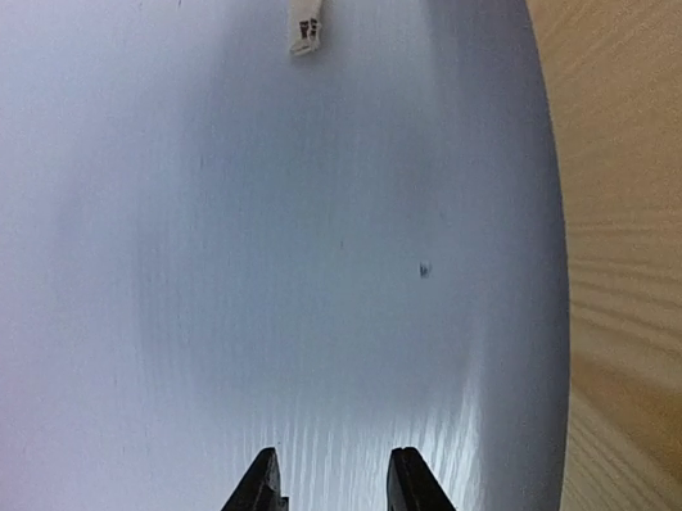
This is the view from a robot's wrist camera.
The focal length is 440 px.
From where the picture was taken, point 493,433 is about 5.2 in away.
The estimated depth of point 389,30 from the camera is 5.0 in.
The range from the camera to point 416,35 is 4.9 in.
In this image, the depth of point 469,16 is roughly 4.9 in.
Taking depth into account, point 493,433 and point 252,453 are 3.2 in apart.
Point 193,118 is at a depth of 5.2 in.
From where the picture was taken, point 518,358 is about 5.1 in away.
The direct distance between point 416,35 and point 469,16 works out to 0.8 in.
